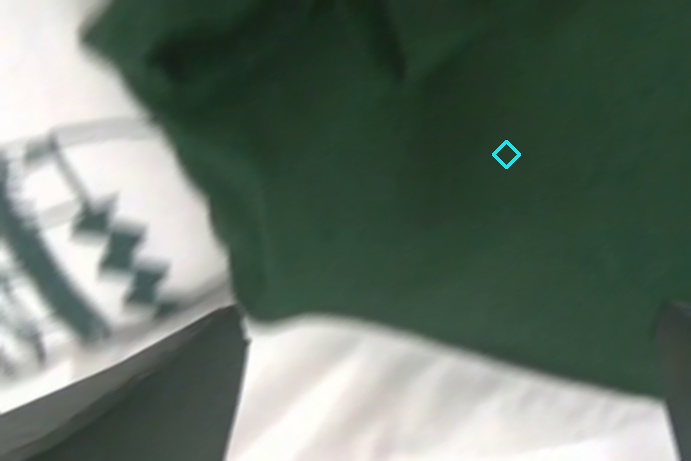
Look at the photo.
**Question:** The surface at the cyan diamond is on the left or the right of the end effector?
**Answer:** Right

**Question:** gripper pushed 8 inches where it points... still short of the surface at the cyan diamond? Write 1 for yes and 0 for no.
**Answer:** 0

